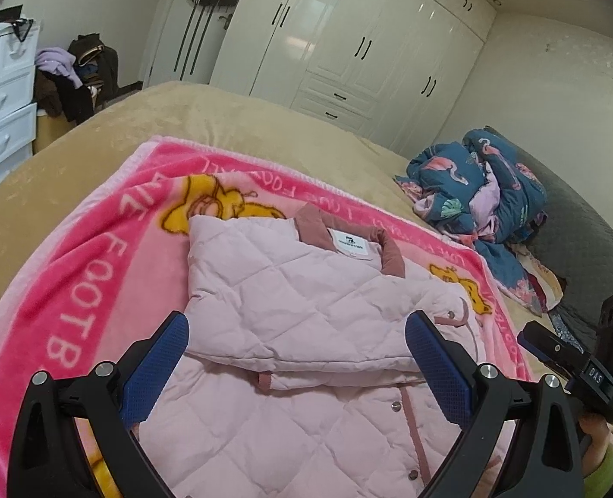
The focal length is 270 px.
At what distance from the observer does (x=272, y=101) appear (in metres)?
2.170

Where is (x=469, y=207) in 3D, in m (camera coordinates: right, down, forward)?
(0.636, -0.157, 0.890)

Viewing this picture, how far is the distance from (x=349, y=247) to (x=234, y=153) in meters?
0.371

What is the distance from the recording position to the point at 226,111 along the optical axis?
3.118 feet

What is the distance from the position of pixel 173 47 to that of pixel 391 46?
230.0 centimetres

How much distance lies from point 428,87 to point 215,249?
9.279 feet

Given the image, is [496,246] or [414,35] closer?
[496,246]

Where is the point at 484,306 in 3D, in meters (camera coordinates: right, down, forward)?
(0.488, 0.159, 0.600)

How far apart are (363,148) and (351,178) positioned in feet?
1.812

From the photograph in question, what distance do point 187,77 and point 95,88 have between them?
1.649 metres

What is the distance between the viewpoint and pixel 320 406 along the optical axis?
0.814 ft

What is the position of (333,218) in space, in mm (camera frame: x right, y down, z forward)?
(55, -62, 539)

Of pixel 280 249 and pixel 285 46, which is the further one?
pixel 285 46

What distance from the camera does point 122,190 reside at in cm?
33.0

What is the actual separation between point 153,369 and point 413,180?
121.0cm

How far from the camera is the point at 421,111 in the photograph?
91.96 inches

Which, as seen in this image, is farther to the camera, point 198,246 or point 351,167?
point 351,167

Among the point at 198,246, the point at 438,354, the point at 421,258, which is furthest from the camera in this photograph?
the point at 421,258

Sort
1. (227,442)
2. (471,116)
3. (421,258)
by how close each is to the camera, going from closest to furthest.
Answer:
(227,442)
(421,258)
(471,116)

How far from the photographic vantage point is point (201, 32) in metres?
1.972

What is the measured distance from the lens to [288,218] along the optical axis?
51.1 centimetres

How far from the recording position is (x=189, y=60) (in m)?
2.180

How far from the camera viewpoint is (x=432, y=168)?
103.3cm
